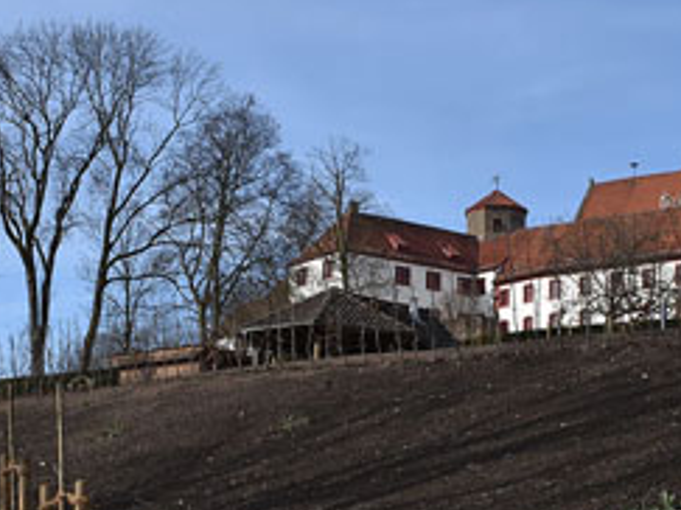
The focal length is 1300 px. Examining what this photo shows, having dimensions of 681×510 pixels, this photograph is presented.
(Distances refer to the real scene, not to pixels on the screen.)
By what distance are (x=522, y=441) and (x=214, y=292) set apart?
27609mm

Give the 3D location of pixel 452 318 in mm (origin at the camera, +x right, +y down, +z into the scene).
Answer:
(3510, 1989, 40521)

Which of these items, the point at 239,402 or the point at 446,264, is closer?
the point at 239,402

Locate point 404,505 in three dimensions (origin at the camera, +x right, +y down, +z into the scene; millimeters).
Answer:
(495, 1925, 9839)

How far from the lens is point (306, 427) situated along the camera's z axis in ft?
52.7

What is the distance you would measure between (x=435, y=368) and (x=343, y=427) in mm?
4255

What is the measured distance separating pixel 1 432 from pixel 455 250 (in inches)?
2021

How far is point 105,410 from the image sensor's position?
22.9 m

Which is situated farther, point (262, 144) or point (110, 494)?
point (262, 144)

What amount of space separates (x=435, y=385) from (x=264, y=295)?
24.6 metres

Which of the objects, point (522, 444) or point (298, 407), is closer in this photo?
point (522, 444)

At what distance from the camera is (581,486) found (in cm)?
882

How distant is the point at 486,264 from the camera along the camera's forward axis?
228 ft

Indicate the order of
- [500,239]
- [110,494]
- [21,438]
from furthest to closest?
[500,239] → [21,438] → [110,494]

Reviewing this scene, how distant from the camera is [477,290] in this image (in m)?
67.0

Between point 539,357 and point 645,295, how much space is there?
15.6m

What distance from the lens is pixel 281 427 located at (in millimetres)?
16504

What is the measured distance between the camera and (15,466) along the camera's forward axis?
994 centimetres

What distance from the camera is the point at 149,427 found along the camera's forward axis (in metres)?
19.1

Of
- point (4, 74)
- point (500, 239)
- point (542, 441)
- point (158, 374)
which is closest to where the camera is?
point (542, 441)

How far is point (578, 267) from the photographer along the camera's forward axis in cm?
3216

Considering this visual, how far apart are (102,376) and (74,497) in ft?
81.5

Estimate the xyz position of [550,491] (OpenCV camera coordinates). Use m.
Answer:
(1.46, 1.65, 8.92)
